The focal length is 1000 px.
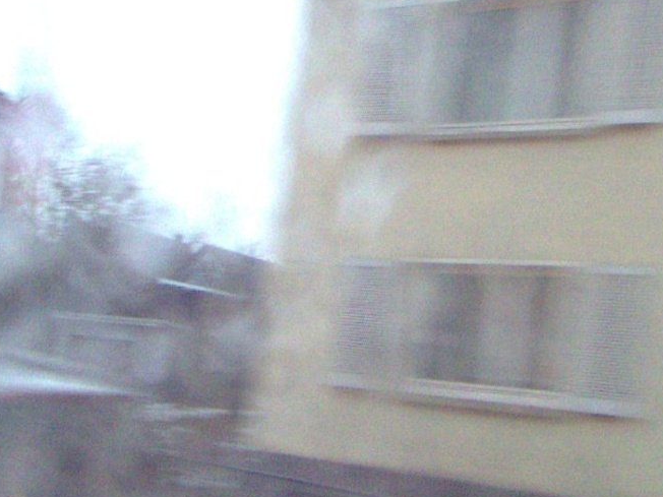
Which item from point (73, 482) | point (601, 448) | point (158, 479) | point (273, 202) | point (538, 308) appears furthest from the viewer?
point (273, 202)

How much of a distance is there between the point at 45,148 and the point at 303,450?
178 inches

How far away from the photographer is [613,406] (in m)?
8.62

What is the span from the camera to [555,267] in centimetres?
925

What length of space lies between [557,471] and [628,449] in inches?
25.1

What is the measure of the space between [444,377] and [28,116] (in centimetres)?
507

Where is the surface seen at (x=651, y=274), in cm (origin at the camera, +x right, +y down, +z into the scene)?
(267, 24, 870)

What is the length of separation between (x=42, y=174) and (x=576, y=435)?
16.4 ft

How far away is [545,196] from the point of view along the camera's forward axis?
935cm

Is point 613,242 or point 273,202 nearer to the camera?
point 613,242

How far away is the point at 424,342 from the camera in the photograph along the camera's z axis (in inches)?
402

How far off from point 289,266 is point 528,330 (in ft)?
8.34

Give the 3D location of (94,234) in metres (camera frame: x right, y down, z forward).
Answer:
(-8.77, -0.50, 36.85)

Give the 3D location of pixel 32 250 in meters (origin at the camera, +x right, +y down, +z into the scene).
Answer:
(-1.97, 0.01, 6.55)

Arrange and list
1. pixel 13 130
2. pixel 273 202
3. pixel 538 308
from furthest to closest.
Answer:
pixel 273 202 > pixel 538 308 > pixel 13 130

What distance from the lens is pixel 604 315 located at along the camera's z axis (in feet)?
28.9

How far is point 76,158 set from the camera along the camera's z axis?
33.6 metres

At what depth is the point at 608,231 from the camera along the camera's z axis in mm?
9012

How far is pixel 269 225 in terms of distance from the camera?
10.7m

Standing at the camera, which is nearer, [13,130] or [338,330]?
[13,130]

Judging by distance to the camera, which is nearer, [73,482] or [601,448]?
[73,482]

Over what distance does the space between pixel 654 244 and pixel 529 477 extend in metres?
2.19

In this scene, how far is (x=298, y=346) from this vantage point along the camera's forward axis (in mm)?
10385
